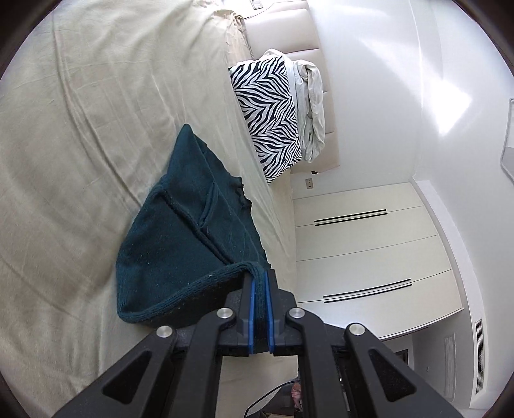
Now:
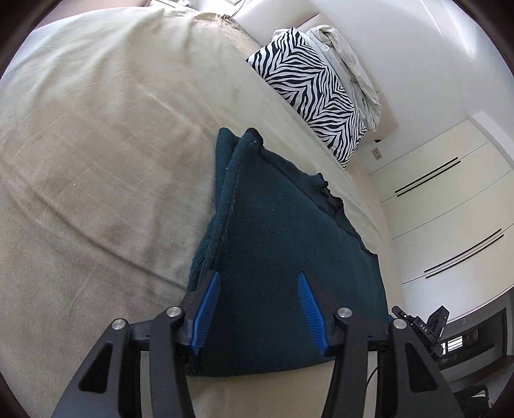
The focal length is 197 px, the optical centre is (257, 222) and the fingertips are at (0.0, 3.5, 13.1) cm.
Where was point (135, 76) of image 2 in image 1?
[152, 66]
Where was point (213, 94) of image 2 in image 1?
[190, 95]
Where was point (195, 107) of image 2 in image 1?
[176, 103]
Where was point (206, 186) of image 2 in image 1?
[166, 156]
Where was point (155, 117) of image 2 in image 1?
[154, 103]
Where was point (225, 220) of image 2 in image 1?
[170, 179]
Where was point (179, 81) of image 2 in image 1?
[174, 78]
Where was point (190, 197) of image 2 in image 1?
[156, 159]
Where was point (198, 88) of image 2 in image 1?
[183, 87]
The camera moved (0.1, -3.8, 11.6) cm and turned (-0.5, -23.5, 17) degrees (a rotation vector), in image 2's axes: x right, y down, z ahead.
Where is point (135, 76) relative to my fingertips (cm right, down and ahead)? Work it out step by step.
In image 1: (152, 66)
Lens distortion: too large to triangulate
Estimated depth ~ 13.8 cm
Right of the camera ~ -13.3 cm
Down from the camera ~ -15.9 cm
Offset = (right, down, depth) - fingertips = (-13.3, -15.9, 13.8) - (0.0, 3.5, 13.1) = (-13.3, -19.4, 0.7) cm
Would closing now pinch that exact spot? no
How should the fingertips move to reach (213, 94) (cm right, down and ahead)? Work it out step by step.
In image 1: (190, 95)
Lens distortion: too large to triangulate
Estimated depth ~ 23.9 cm
Right of the camera ~ -6.4 cm
Down from the camera ~ -18.6 cm
Offset = (right, down, depth) - fingertips = (-6.4, -18.6, 23.9) - (0.0, 3.5, 13.1) = (-6.4, -22.1, 10.8) cm
Would closing now pinch that exact spot? no
